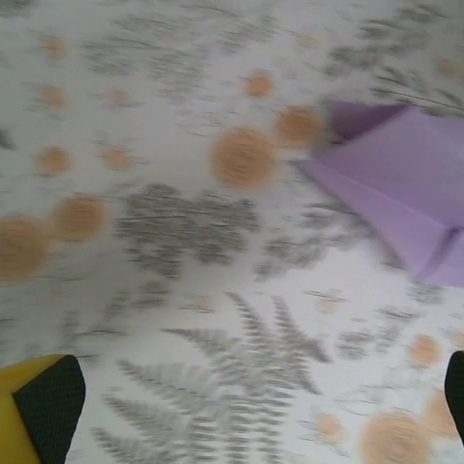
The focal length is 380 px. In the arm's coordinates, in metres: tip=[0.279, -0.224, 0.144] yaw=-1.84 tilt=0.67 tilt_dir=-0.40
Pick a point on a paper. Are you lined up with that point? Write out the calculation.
Paper: at (440, 184)
Where the gripper would land, going straight down: (238, 339)
Error right in the picture ≈ 0.132 m
Error up in the picture ≈ 0.096 m
Picture right, in the arm's axes = (cos(yaw), sin(yaw)) = (cos(-1.84), sin(-1.84)) = (-0.266, -0.964)
Picture up, in the arm's axes = (-sin(yaw), cos(yaw)) = (0.964, -0.266)
Move = error right · picture right + error up · picture up = 0.132 · (-0.266, -0.964) + 0.096 · (0.964, -0.266) = (0.057, -0.153) m
Goal = tip + move = (0.279, -0.224) + (0.057, -0.153) = (0.336, -0.377) m
Length of the move = √(0.057² + (-0.153)²) = 0.163 m
Lined up (within 0.02 m)? 0.163 ≥ 0.02, so no
